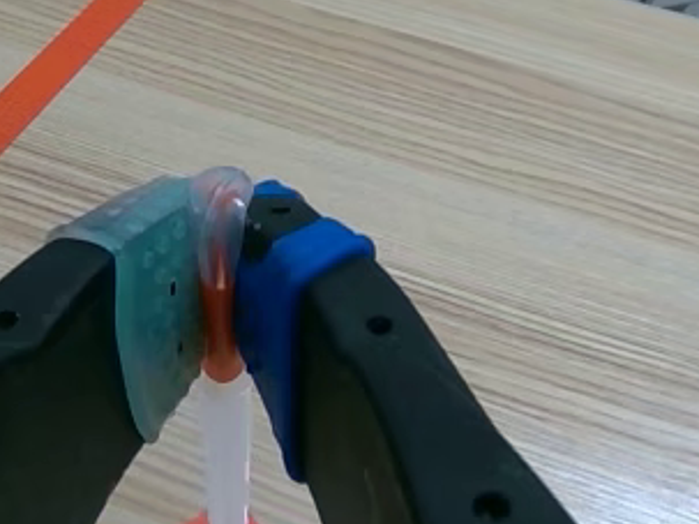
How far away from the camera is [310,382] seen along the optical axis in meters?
0.098

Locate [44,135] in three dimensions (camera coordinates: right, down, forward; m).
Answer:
(-0.110, -0.046, 0.318)

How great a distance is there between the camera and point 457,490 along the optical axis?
2.67 inches

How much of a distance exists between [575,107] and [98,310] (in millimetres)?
294

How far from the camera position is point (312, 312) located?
0.310 ft

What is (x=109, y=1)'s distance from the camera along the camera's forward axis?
0.373 m

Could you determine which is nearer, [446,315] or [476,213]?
[446,315]

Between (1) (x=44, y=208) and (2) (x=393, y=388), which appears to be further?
(1) (x=44, y=208)

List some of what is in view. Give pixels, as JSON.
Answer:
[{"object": "clear plastic pipette", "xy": [224, 458]}]

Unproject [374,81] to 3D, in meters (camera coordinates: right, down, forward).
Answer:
(0.010, -0.071, 0.355)

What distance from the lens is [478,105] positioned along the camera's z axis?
1.157ft

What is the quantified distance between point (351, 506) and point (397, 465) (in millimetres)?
17

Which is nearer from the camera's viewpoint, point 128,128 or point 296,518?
point 296,518

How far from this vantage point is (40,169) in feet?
1.005

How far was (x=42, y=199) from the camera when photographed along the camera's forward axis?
0.977 feet

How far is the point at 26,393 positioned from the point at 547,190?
0.872 ft

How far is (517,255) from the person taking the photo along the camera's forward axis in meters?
0.305

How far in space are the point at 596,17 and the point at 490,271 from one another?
0.163 m
